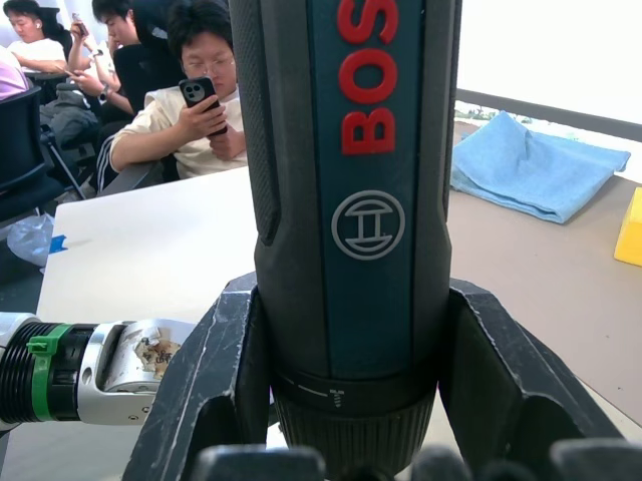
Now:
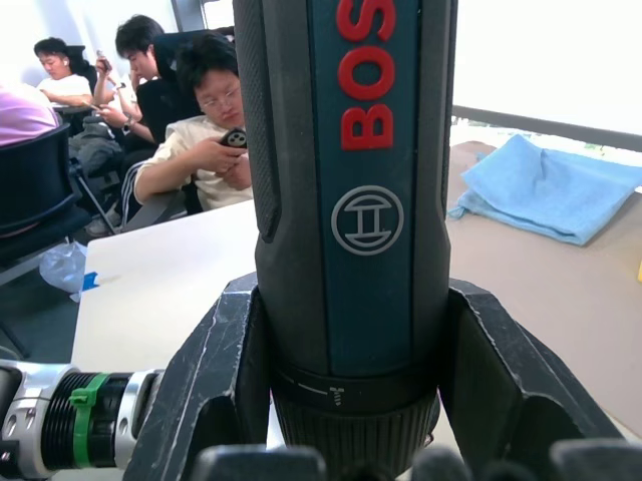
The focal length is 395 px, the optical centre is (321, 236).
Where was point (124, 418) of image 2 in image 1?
[88, 368]
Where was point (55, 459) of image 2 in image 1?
[12, 410]
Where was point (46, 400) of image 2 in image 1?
[2, 347]
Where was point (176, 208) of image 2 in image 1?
[153, 178]
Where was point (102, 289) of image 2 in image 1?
[71, 252]
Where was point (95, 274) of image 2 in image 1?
[64, 237]
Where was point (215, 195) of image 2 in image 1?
[194, 168]
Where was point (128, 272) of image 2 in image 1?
[100, 236]
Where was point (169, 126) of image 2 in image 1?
[148, 94]
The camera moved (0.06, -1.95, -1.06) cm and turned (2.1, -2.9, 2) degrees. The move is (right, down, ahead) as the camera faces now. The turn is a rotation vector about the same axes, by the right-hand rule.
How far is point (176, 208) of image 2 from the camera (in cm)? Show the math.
Match in image 1: (153, 178)
Lens distortion: small
With the camera's turn undone = (153, 178) rotated by (-2.1, 2.9, -2) degrees = (175, 199)
Parallax in y = 199 - 208 = -9 px, too small to triangulate
Depth ≈ 102.1 cm
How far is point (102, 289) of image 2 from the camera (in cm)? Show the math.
Match in image 1: (71, 252)
Lens distortion: small
With the camera's turn undone = (71, 252) rotated by (-2.1, 2.9, -2) degrees = (99, 274)
Parallax in y = 274 - 289 = -15 px
Pixels from centre = 274 - 236 = 38 px
Depth = (focal length * move down - pixels from centre * move ahead) / parallax = (395 * (-1.95) - 38 * (-1.06)) / (-15) = (-770.25 - (-40.28)) / (-15) = -729.97 / (-15) = 48.7 cm
